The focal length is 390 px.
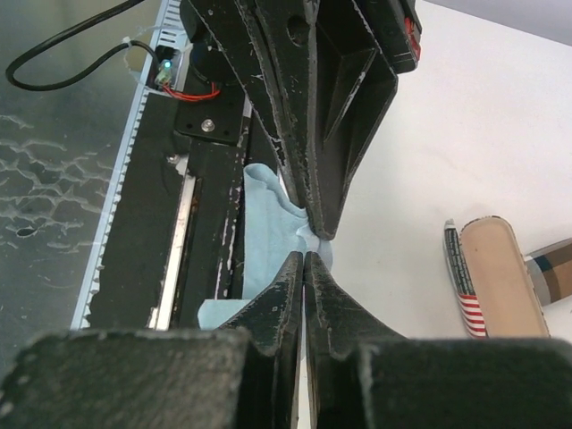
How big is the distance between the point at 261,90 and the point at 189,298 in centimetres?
26.9

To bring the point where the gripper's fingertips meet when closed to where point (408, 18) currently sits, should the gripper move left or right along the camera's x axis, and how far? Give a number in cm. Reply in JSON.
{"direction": "right", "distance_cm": 4.4}

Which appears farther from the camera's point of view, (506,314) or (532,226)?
(532,226)

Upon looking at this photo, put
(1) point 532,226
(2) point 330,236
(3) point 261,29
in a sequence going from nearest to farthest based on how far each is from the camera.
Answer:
(3) point 261,29 → (2) point 330,236 → (1) point 532,226

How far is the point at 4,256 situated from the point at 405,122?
46.2 centimetres

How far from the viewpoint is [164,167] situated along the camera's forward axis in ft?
1.335

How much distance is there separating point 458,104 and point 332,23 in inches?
18.29

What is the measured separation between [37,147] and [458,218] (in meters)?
0.469

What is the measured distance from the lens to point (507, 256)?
1.377 ft

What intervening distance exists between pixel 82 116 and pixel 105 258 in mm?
155

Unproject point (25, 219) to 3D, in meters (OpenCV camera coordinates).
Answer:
(-0.236, 0.004, 0.361)

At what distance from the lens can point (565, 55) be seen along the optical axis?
2.100 ft

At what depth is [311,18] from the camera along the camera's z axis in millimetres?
122

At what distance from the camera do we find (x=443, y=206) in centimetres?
47.0

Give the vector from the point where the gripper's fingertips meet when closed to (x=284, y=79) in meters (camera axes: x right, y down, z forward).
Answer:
(-0.007, -0.064, -0.014)

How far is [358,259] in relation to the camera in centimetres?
42.0

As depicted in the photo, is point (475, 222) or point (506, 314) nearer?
point (506, 314)

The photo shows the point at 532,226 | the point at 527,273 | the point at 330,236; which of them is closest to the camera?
the point at 330,236

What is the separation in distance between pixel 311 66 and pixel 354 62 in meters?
0.036

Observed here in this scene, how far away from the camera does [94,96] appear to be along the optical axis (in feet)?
1.375

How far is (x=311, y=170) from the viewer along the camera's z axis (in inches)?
5.69

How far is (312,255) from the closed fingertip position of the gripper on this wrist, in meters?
0.014

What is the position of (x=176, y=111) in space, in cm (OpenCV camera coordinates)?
(-12.0, -11.4, 43.0)

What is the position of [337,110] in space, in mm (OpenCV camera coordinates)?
(21, -41, 152)

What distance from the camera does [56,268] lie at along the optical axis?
0.351 meters

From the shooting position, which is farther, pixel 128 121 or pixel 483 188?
pixel 483 188

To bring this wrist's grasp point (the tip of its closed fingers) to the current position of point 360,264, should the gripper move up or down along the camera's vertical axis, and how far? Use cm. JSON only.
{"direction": "down", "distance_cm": 3.7}
